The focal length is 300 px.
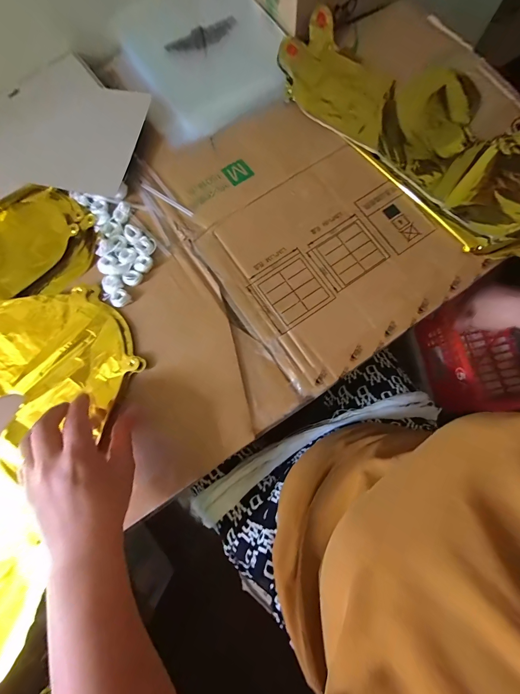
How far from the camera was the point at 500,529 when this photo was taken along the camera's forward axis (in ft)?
0.566

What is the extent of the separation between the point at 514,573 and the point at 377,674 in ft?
0.283

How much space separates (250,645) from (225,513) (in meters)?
0.162

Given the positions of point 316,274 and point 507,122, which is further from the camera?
point 507,122

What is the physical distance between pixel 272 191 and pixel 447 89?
1.032 ft

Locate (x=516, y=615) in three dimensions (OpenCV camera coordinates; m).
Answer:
(0.118, 0.123, 0.135)

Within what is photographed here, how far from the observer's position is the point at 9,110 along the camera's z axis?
41.8 centimetres

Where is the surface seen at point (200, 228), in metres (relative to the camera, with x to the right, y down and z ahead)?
(-0.075, -0.151, 0.378)

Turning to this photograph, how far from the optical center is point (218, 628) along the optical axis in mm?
404

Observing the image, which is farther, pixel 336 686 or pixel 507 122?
pixel 507 122

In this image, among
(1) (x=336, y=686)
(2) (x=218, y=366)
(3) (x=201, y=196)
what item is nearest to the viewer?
(1) (x=336, y=686)

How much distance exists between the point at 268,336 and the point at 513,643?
0.282m

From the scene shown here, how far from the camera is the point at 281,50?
1.366 ft

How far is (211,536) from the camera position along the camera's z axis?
1.659 feet

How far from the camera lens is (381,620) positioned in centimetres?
16.8

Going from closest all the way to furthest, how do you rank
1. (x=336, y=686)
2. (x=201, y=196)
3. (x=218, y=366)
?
(x=336, y=686), (x=218, y=366), (x=201, y=196)

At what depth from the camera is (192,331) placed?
1.148 feet

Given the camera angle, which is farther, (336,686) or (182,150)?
(182,150)

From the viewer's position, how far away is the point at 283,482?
0.461 meters

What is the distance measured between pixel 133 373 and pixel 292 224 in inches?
10.46

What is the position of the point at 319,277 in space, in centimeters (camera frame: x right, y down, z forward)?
(7.4, -8.6, 36.7)

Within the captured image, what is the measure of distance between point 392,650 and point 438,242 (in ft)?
1.321

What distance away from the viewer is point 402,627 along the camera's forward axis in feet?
0.525
